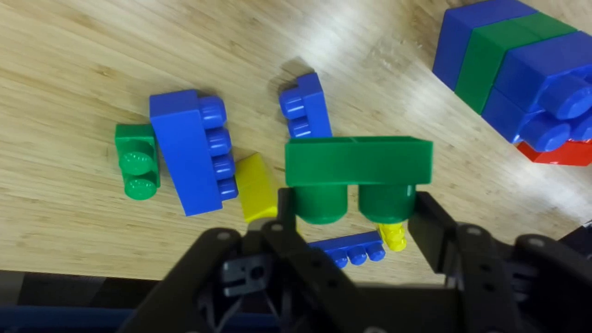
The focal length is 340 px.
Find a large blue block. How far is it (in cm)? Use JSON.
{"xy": [185, 153], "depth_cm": 28.8}
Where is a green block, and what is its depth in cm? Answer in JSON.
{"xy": [359, 161], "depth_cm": 13.5}
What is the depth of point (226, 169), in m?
0.32
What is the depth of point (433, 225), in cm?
14.1
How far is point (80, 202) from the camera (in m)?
0.34
